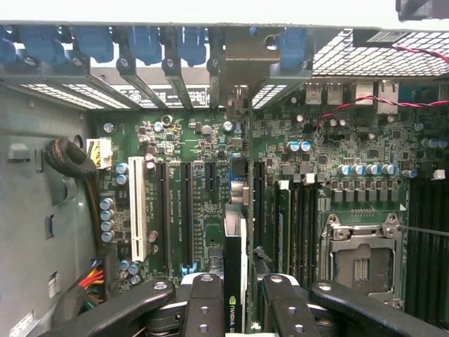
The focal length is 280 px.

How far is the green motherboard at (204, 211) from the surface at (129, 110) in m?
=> 0.106
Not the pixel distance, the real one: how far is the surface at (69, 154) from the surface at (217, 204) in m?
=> 0.119
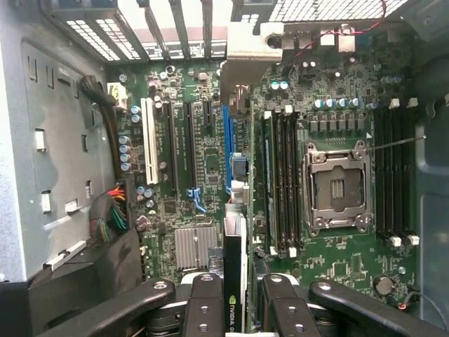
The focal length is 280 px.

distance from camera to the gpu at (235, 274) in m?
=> 0.123
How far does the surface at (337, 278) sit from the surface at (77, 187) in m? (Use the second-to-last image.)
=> 0.234
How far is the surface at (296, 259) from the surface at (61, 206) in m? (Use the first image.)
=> 0.193
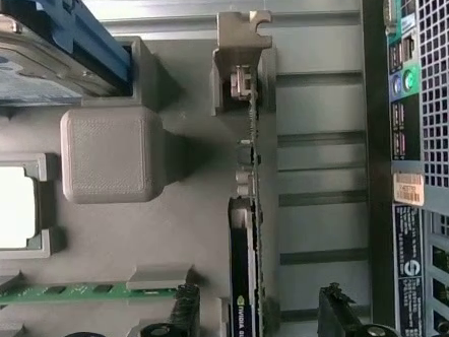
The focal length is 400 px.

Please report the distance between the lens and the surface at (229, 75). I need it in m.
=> 0.194
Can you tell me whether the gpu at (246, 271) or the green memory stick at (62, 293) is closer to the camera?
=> gpu
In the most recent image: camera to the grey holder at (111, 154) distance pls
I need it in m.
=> 0.121
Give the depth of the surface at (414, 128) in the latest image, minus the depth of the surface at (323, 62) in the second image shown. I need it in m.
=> -0.075
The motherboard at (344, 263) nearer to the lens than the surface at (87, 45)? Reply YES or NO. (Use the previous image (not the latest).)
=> NO
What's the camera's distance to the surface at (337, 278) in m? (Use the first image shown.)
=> 0.248
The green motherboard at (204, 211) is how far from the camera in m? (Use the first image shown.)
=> 0.240
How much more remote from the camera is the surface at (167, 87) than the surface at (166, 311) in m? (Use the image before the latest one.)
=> 0.193
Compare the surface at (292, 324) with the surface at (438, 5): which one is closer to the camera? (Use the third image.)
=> surface at (438, 5)
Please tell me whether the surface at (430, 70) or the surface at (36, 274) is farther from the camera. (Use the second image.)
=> surface at (430, 70)
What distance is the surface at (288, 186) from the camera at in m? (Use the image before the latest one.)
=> 0.295
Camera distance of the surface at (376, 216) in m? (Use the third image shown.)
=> 0.251
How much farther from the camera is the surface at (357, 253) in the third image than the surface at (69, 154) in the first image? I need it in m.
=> 0.084
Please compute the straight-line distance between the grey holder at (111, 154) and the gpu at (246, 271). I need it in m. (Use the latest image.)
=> 0.095
